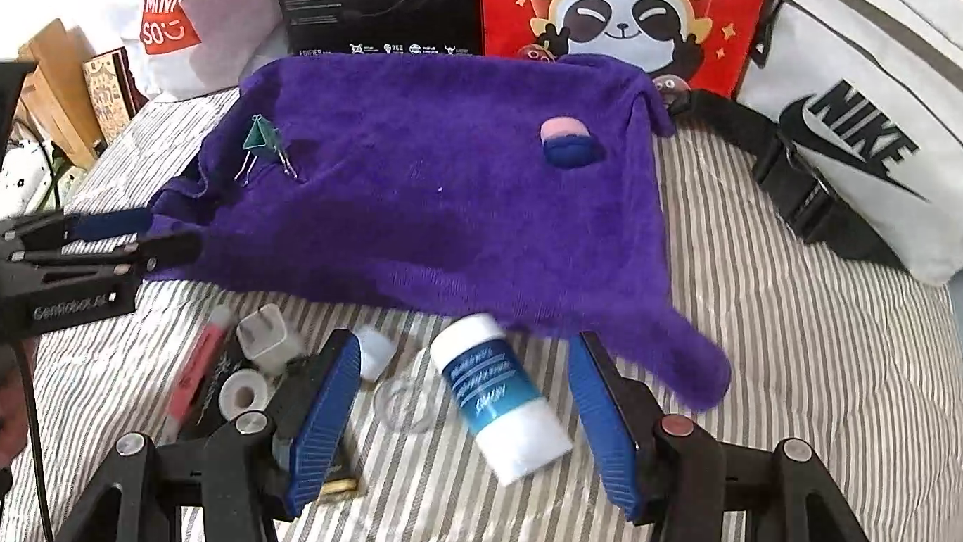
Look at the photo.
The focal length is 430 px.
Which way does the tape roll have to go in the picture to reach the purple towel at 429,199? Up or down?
up
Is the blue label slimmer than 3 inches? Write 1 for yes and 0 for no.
1
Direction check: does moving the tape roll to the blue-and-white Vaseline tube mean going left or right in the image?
right
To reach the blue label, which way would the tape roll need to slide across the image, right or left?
right
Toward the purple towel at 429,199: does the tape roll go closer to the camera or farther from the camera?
farther
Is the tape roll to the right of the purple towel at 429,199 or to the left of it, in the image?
left
